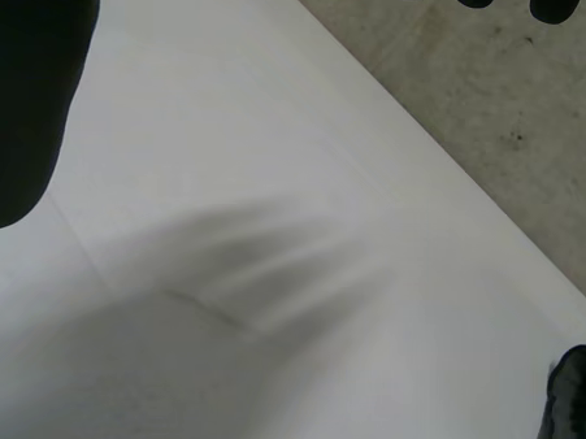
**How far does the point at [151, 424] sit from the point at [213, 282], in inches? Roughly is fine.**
3 in.

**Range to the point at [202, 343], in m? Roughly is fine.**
0.21 m.

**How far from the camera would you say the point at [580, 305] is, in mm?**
558 mm.

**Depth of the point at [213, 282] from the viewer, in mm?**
237 mm.

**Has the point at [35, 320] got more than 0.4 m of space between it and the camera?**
No.

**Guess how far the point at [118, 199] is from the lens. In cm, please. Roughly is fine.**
24 cm.

